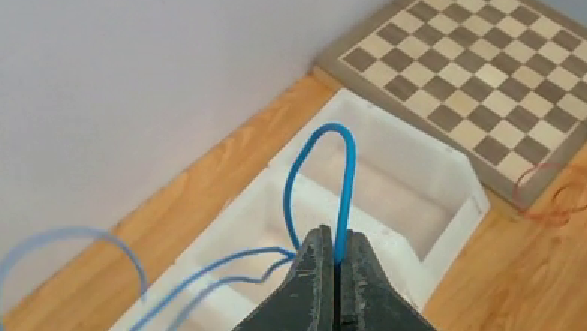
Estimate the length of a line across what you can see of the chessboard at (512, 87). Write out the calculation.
True size: about 28.5 cm
Edge pixels: (393, 2), (586, 139)
Apparent size = sqrt((586 - 393)^2 + (139 - 2)^2) = 237 px
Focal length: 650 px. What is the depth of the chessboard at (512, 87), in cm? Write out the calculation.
Depth = focal length * true size / apparent size = 650 * 28.5 / 237 = 78.2 cm
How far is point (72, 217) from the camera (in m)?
0.570
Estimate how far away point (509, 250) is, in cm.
64.2
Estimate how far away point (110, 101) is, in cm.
52.4
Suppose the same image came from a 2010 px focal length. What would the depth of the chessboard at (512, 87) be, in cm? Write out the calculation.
Depth = focal length * true size / apparent size = 2010 * 28.5 / 237 = 241.7 cm
